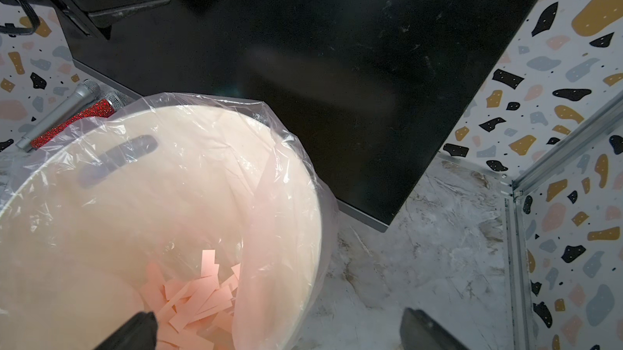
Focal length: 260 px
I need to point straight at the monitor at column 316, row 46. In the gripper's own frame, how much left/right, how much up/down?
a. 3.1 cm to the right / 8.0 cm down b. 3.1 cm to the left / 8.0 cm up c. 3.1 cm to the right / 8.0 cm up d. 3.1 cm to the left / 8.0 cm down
c
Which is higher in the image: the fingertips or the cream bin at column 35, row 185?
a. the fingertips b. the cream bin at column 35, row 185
b
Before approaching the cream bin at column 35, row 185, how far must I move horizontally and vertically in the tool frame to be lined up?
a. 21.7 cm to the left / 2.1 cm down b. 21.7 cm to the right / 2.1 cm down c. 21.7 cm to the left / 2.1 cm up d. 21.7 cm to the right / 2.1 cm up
a
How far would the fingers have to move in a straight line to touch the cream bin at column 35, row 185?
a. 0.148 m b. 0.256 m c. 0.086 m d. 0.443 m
b
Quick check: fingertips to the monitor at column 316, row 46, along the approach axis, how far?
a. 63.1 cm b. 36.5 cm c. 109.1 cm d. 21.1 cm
d
